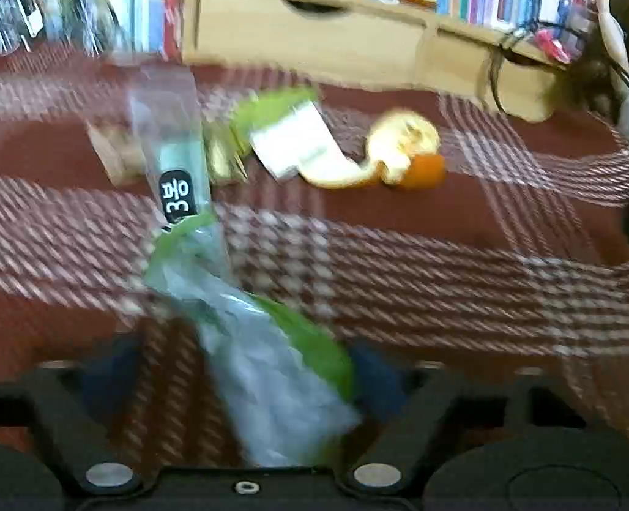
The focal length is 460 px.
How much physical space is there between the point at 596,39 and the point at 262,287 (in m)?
0.437

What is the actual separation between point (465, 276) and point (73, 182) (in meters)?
0.203

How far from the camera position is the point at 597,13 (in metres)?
0.347

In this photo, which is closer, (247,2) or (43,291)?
(43,291)

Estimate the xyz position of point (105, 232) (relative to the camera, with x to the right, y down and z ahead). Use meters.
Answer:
(-0.092, -0.010, 0.187)

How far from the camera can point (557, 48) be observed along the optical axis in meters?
0.416

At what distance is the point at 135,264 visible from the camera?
0.178 m

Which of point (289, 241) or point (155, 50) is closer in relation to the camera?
point (289, 241)

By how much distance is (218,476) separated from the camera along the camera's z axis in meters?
0.063

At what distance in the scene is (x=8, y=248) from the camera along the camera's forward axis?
0.165 meters

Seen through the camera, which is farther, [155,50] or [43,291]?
[155,50]

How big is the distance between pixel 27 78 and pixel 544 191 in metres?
0.417

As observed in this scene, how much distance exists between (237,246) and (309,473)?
5.64 inches

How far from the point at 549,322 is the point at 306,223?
0.134 m

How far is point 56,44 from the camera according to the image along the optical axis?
36.2 centimetres

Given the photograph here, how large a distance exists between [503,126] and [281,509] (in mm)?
421

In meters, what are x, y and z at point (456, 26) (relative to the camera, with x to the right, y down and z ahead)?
(0.152, -0.227, 0.407)

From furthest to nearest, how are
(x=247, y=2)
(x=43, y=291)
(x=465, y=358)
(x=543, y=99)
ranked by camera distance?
(x=543, y=99) → (x=247, y=2) → (x=465, y=358) → (x=43, y=291)

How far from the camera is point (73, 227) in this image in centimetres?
18.5

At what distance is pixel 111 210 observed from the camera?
0.651ft

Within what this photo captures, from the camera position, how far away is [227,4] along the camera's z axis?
382 mm

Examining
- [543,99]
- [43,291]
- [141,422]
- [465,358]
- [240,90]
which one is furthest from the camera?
[543,99]

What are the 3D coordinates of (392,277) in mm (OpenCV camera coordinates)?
(36, 10, 207)
